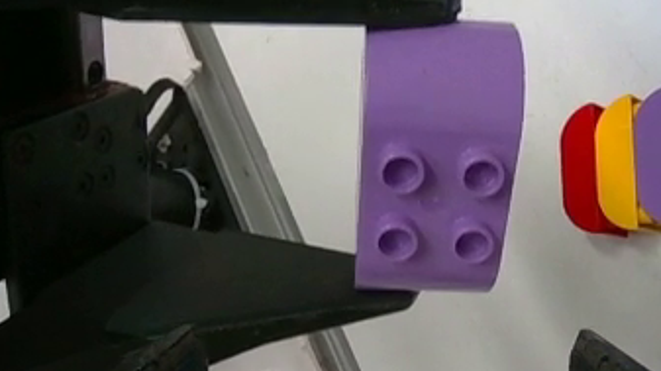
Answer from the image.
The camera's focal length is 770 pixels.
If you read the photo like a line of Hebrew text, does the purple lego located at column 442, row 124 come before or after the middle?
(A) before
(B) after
A
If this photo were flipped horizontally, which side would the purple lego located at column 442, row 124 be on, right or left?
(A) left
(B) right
A
